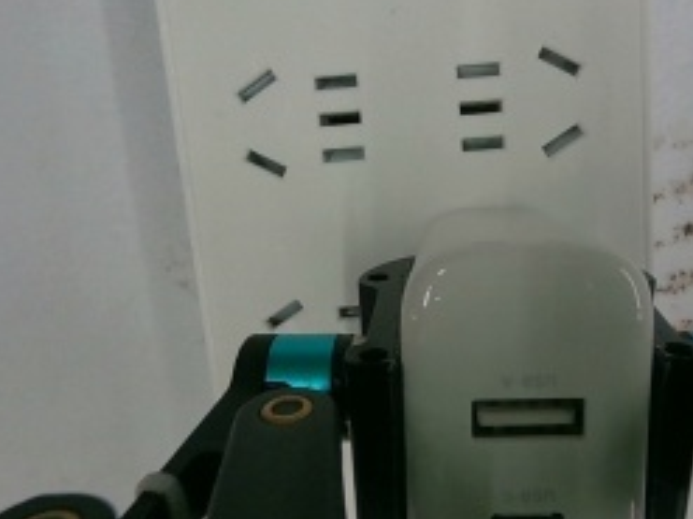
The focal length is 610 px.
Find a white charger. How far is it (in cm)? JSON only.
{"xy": [528, 430], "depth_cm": 7.7}
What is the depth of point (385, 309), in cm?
8.6
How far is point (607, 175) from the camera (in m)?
0.110
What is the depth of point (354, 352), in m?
0.079
